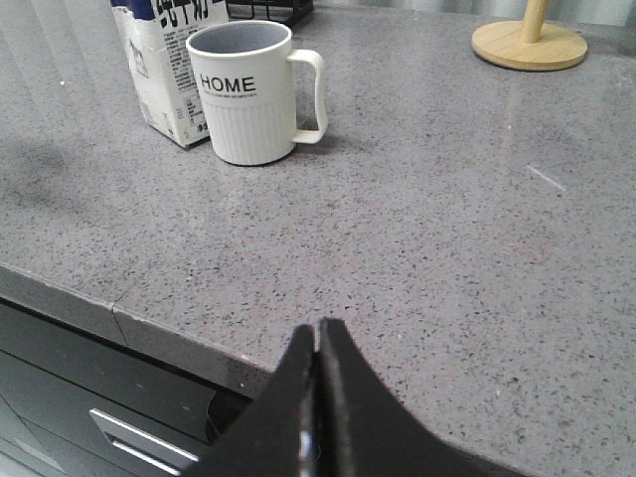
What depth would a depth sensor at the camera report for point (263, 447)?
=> 67 mm
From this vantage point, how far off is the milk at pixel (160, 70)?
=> 393 mm
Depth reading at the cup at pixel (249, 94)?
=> 371 mm
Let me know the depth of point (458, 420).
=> 235 mm
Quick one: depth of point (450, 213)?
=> 357 mm
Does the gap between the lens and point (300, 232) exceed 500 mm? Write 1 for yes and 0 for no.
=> 0
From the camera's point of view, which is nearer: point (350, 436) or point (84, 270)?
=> point (350, 436)
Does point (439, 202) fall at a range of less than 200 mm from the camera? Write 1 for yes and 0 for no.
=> 0
